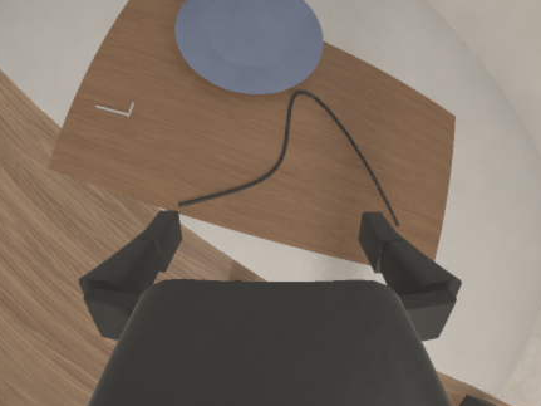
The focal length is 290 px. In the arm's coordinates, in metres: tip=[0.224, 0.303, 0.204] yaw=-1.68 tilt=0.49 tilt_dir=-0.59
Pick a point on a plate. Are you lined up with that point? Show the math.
Plate: at (249, 34)
Spot straight below the gripper: (224, 215)
Gap right in the image ≈ 0.024 m
Gap up in the image ≈ 0.261 m
Image right, in the arm's axes = (cos(yaw), sin(yaw)) = (cos(-1.68), sin(-1.68)) = (-0.109, -0.994)
Image up, in the arm's axes = (-sin(yaw), cos(yaw)) = (0.994, -0.109)
Move = gap right × image right + gap up × image up = 0.024 × (-0.109, -0.994) + 0.261 × (0.994, -0.109) = (0.257, -0.052) m
Goal = tip + move = (0.224, 0.303) + (0.257, -0.052) = (0.481, 0.251) m
Distance to move = √(0.257² + (-0.052)²) = 0.262 m
Lined up (within 0.02 m)? 0.262 ≥ 0.02, so no
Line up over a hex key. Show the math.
Hex key: at (117, 112)
Spot straight below the gripper: (224, 215)
Gap right in the image ≈ -0.149 m
Gap up in the image ≈ 0.130 m
Image right, in the arm's axes = (cos(yaw), sin(yaw)) = (cos(-1.68), sin(-1.68)) = (-0.109, -0.994)
Image up, in the arm's axes = (-sin(yaw), cos(yaw)) = (0.994, -0.109)
Move = gap right × image right + gap up × image up = -0.149 × (-0.109, -0.994) + 0.130 × (0.994, -0.109) = (0.145, 0.134) m
Goal = tip + move = (0.224, 0.303) + (0.145, 0.134) = (0.369, 0.437) m
Distance to move = √(0.145² + 0.134²) = 0.197 m
Lined up before moving (within 0.02 m)? 0.197 ≥ 0.02, so no
